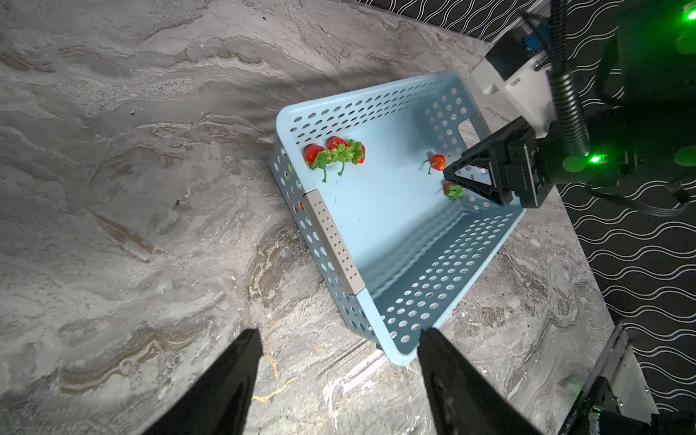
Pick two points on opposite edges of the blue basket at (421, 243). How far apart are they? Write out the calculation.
Actual size ≈ 21.6 cm
Opposite edges: (351, 91), (454, 307)
Apparent size = √((454 - 351)² + (307 - 91)²) = 239 px
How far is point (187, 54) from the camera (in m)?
0.250
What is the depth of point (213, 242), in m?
0.219
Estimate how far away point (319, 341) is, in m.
0.241
